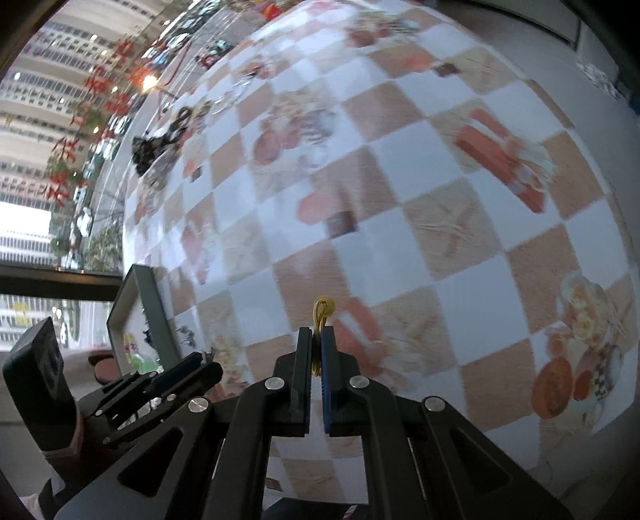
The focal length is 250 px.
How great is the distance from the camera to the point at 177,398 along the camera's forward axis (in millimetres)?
134

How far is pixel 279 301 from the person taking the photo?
0.746 feet

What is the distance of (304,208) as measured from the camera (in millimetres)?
223

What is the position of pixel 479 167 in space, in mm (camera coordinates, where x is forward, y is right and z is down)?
(151, 133, -85)

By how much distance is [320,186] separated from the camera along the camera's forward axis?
21.7cm

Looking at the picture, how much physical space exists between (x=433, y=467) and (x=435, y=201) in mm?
176

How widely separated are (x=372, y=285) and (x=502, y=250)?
4.23 inches

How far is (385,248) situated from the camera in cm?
18.6

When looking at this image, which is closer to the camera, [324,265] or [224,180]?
[324,265]

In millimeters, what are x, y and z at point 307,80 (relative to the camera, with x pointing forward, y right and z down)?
(238, -7, -241)

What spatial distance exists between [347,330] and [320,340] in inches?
3.15

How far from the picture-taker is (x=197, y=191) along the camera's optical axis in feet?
1.011

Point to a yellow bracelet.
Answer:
(322, 310)

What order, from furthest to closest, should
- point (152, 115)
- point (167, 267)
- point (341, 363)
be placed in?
1. point (152, 115)
2. point (167, 267)
3. point (341, 363)

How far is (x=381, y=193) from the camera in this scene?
0.190 metres

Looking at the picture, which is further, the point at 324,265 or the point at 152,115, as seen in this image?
the point at 152,115

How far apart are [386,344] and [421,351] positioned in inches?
1.11

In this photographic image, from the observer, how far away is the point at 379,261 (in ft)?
0.616
